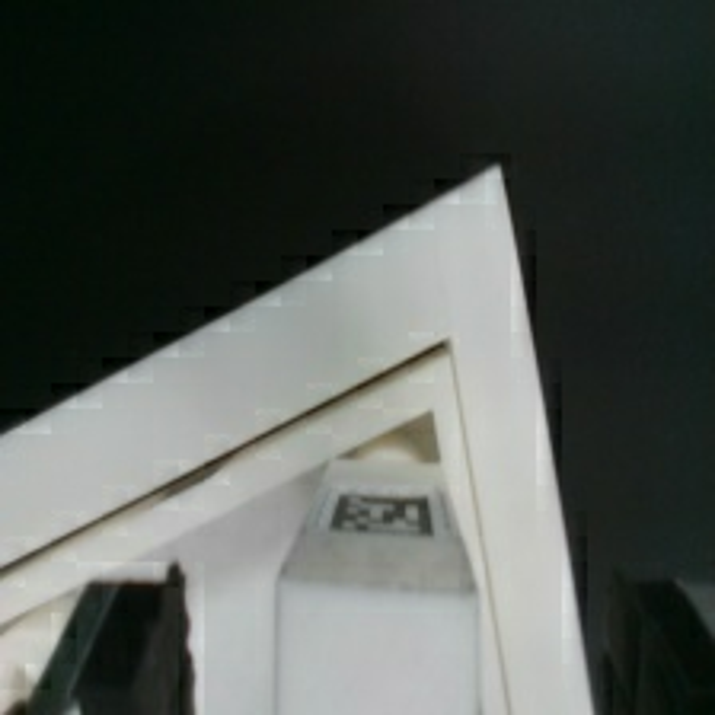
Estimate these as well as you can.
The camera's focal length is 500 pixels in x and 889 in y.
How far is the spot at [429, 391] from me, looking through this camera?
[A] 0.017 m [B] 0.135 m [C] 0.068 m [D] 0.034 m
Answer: [B]
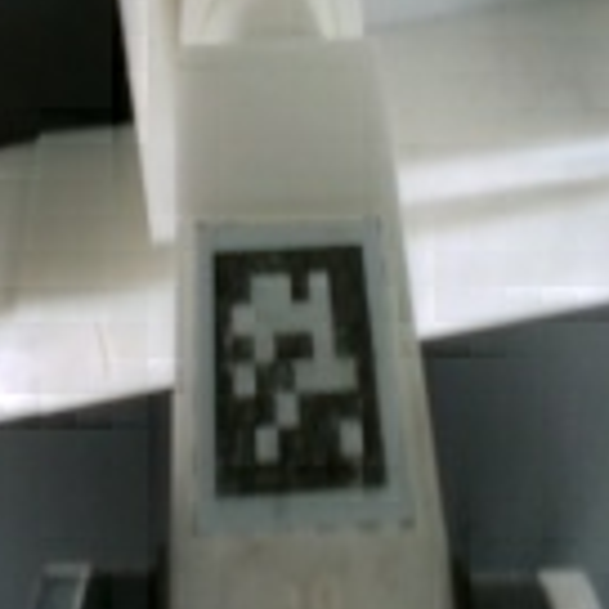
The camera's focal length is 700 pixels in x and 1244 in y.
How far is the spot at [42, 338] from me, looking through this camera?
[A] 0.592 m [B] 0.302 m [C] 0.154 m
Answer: [C]
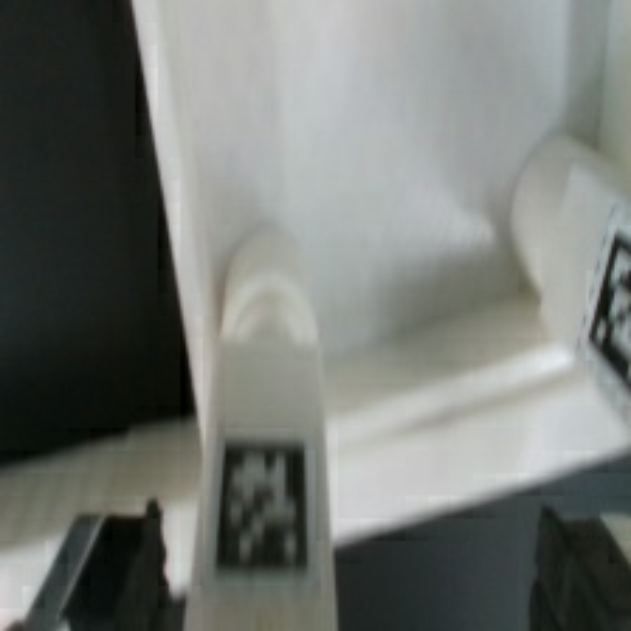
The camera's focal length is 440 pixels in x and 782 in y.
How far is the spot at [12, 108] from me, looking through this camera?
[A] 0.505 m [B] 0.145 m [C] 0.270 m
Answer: [B]
